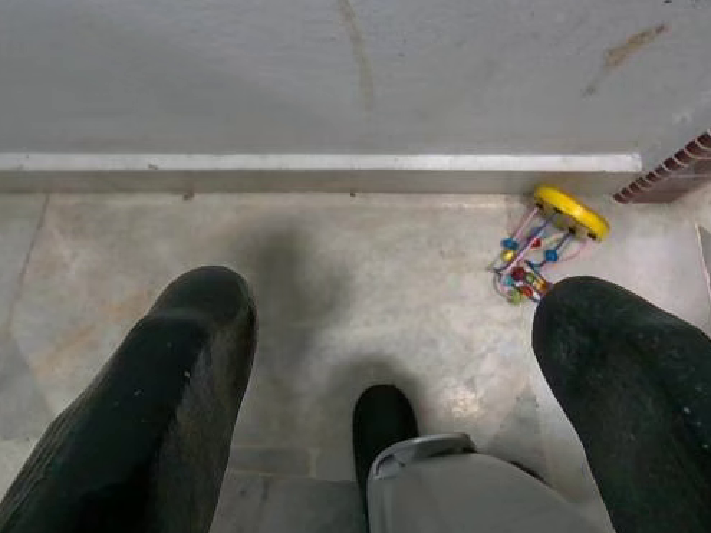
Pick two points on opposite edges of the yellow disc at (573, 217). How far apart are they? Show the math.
True span ≈ 8.5 cm
Opposite edges: (534, 192), (605, 237)
Span in pixels = sqrt((605 - 534)^2 + (237 - 192)^2) = 84 px
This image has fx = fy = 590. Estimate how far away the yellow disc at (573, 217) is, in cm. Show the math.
Distance from the camera = focal length * true span / span in pixels = 590 * 8.5 / 84 = 59.7 cm
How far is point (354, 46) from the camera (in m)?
0.380
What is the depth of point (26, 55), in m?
0.401
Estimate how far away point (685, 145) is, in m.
0.507
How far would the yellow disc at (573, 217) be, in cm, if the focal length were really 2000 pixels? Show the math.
Distance from the camera = focal length * true span / span in pixels = 2000 * 8.5 / 84 = 202.4 cm
